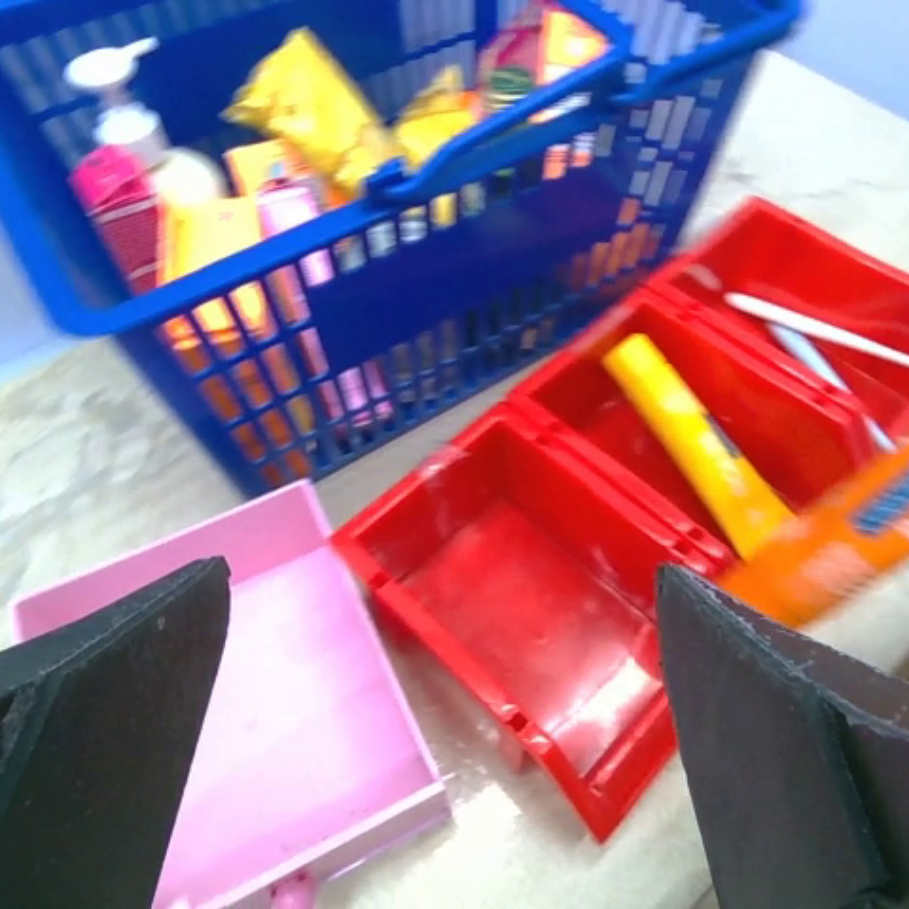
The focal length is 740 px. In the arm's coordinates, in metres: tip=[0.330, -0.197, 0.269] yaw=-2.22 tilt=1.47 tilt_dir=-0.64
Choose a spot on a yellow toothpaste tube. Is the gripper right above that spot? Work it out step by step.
Yellow toothpaste tube: pixel (747, 510)
Where the gripper would land: (485, 818)
Offset right in the image ≈ 0.152 m
Offset up in the image ≈ 0.155 m
Image right, in the arm's axes = (cos(yaw), sin(yaw)) = (cos(-2.22), sin(-2.22)) = (-0.605, -0.797)
Image up, in the arm's axes = (-sin(yaw), cos(yaw)) = (0.797, -0.605)
Move = offset right * image right + offset up * image up = 0.152 * (-0.605, -0.797) + 0.155 * (0.797, -0.605) = (0.032, -0.215) m
Target = tip + move = (0.330, -0.197) + (0.032, -0.215) = (0.362, -0.412) m
Length of the move = sqrt(0.032^2 + (-0.215)^2) = 0.217 m
Lined up (within 0.02 m)? 0.217 >= 0.02, so no
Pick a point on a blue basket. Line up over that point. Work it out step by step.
Blue basket: pixel (440, 311)
Where the gripper would land: (485, 818)
Offset right in the image ≈ -0.018 m
Offset up in the image ≈ 0.230 m
Image right, in the arm's axes = (cos(yaw), sin(yaw)) = (cos(-2.22), sin(-2.22)) = (-0.605, -0.797)
Image up, in the arm's axes = (-sin(yaw), cos(yaw)) = (0.797, -0.605)
Move = offset right * image right + offset up * image up = -0.018 * (-0.605, -0.797) + 0.230 * (0.797, -0.605) = (0.194, -0.125) m
Target = tip + move = (0.330, -0.197) + (0.194, -0.125) = (0.524, -0.322) m
Length of the move = sqrt(0.194^2 + (-0.125)^2) = 0.231 m
Lined up before moving (within 0.02 m)? 0.231 >= 0.02, so no
